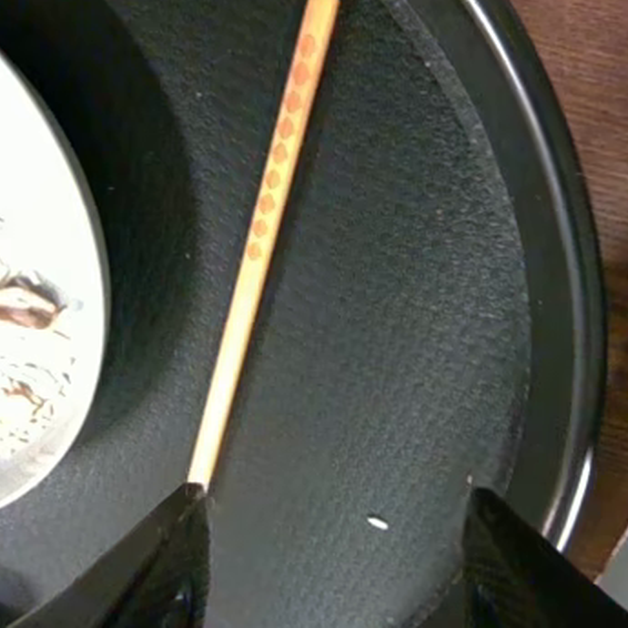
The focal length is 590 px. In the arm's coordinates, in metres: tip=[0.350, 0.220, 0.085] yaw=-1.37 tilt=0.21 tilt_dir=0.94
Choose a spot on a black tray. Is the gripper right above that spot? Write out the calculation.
Black tray: pixel (423, 388)
Where the gripper would land: (369, 331)
Error right in the image ~ 0.017 m
Error up in the image ~ -0.018 m
Image right, in the arm's axes = (cos(yaw), sin(yaw)) = (cos(-1.37), sin(-1.37)) = (0.199, -0.980)
Image up, in the arm's axes = (-sin(yaw), cos(yaw)) = (0.980, 0.199)
Move = error right * image right + error up * image up = 0.017 * (0.199, -0.980) + (-0.018) * (0.980, 0.199) = (-0.014, -0.020) m
Goal = tip + move = (0.350, 0.220) + (-0.014, -0.020) = (0.336, 0.200) m
Distance to move = sqrt((-0.014)**2 + (-0.020)**2) = 0.024 m
Lined up (within 0.02 m)? 0.024 >= 0.02, so no
